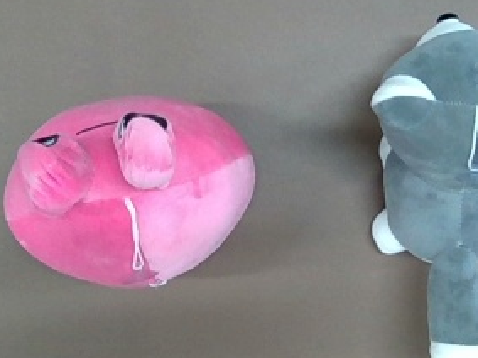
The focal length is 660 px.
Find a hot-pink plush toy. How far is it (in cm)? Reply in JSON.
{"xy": [127, 188], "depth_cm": 42.9}
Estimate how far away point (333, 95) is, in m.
0.581
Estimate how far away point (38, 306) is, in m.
0.592
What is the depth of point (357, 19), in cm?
57.8
